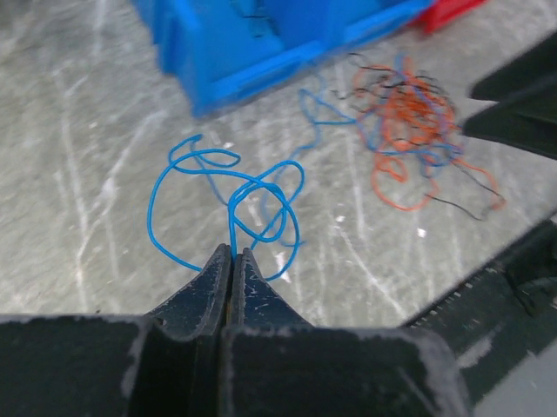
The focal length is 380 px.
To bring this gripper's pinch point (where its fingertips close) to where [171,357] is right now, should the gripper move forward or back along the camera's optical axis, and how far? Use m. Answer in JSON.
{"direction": "back", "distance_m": 0.105}

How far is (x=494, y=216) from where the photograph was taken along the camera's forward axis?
49.2 centimetres

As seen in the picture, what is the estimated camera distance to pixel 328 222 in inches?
15.98

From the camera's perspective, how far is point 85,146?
328 mm

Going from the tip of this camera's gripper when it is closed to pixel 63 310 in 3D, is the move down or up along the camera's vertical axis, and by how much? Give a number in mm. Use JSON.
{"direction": "down", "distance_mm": 68}

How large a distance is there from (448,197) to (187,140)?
0.318 metres

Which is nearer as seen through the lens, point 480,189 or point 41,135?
point 41,135

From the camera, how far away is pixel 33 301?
0.970 ft

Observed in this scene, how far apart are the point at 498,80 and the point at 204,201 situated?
0.271 meters

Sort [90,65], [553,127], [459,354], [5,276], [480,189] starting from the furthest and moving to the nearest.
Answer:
1. [480,189]
2. [459,354]
3. [90,65]
4. [5,276]
5. [553,127]

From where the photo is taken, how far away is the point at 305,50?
36.2cm

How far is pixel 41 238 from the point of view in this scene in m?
0.305

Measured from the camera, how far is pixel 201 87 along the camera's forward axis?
11.98 inches

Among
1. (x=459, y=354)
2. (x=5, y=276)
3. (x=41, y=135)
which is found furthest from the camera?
(x=459, y=354)

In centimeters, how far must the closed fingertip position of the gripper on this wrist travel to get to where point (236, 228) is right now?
22.4

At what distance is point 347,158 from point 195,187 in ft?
0.572

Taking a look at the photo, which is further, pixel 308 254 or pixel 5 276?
pixel 308 254

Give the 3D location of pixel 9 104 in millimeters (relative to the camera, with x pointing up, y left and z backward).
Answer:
(91, 236, -310)

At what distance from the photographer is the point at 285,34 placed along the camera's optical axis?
403 millimetres

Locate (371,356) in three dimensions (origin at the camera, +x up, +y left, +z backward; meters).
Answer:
(-0.013, -0.008, -0.033)

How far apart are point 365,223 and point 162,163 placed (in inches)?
8.86

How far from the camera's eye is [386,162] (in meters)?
0.444

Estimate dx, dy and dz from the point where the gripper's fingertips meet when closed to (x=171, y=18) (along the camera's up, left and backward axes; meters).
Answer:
(0.160, 0.063, -0.125)

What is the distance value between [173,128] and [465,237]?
363 mm

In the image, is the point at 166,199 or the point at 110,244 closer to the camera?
the point at 110,244

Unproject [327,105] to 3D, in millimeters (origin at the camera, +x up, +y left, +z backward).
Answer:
(116, -54, -428)

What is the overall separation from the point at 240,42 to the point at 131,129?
15.0 cm
